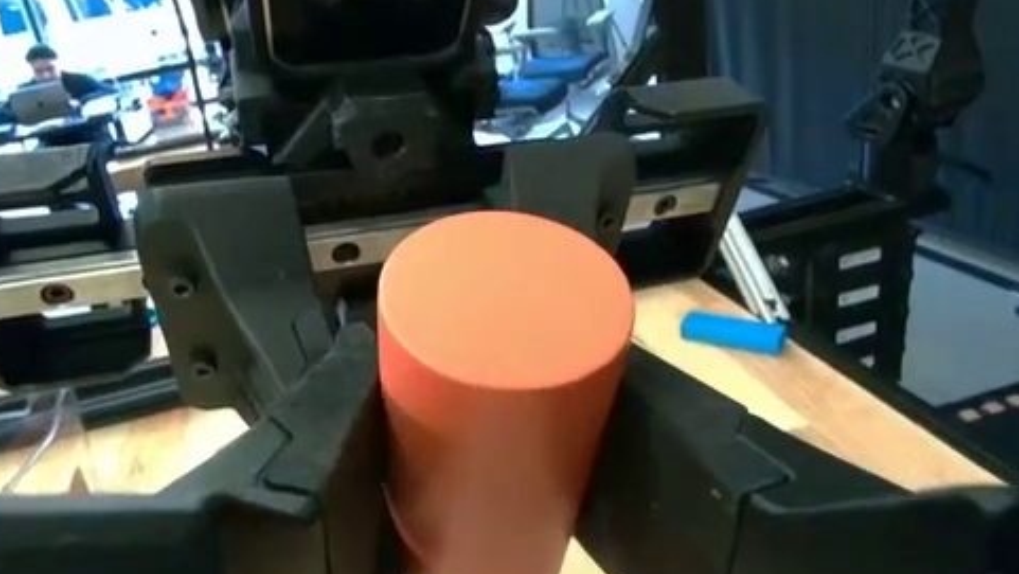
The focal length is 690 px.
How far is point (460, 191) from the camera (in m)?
0.159
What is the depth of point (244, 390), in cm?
14.5
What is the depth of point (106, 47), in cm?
376.2
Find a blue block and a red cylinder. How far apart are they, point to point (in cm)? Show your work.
Blue block: at (755, 335), depth ≈ 52.1 cm
Red cylinder: at (505, 303), depth ≈ 7.7 cm
Gap across the image ≈ 25.7 cm
Depth gap = 52.1 - 7.7 = 44.4 cm
Straight-line distance = √(gap across the image² + depth gap²) = √(25.7² + 44.4²) = 51.3 cm
